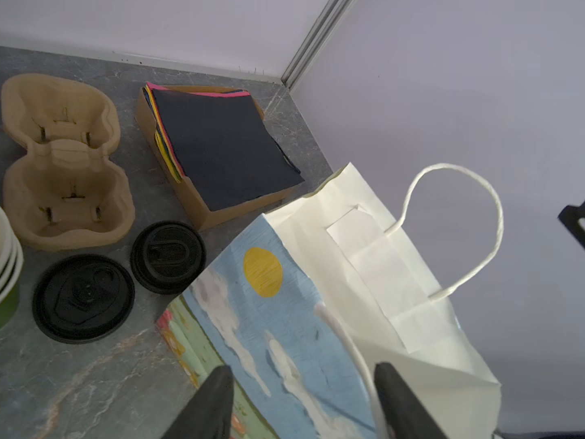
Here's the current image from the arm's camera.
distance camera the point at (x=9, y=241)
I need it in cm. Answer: ~18.1 centimetres
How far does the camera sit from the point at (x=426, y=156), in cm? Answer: ~61.3 centimetres
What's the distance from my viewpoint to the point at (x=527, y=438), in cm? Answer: ~60.0 centimetres
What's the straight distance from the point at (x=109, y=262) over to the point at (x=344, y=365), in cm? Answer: ~30.4 centimetres
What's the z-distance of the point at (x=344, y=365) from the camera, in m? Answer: ~0.142 metres
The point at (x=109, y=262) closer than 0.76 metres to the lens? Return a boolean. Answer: true
